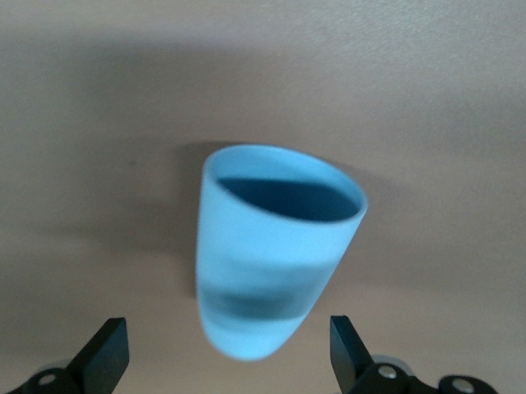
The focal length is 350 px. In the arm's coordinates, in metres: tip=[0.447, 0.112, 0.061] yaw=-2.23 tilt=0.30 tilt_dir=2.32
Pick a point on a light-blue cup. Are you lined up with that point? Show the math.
Light-blue cup: at (269, 272)
Spot straight below the gripper: (232, 301)
Offset right in the image ~ 0.018 m
Offset up in the image ~ 0.022 m
Image right, in the arm's axes = (cos(yaw), sin(yaw)) = (cos(-2.23), sin(-2.23)) = (-0.612, -0.790)
Image up, in the arm's axes = (-sin(yaw), cos(yaw)) = (0.790, -0.612)
Move = offset right * image right + offset up * image up = 0.018 * (-0.612, -0.790) + 0.022 * (0.790, -0.612) = (0.006, -0.028) m
Goal = tip + move = (0.447, 0.112) + (0.006, -0.028) = (0.453, 0.084) m
Distance to move = sqrt(0.006**2 + (-0.028)**2) = 0.029 m
Lined up (within 0.02 m)? 0.029 >= 0.02, so no
